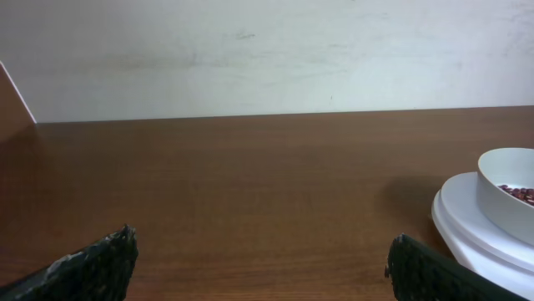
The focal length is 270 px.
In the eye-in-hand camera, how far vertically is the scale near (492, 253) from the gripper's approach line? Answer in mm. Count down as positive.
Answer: +123
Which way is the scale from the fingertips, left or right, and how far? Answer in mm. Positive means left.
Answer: -209
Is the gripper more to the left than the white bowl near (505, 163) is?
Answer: yes
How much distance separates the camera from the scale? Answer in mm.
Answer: 249
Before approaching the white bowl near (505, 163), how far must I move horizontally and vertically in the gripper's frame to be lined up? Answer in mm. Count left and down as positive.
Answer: -266, +72
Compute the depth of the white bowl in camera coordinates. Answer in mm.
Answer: 300
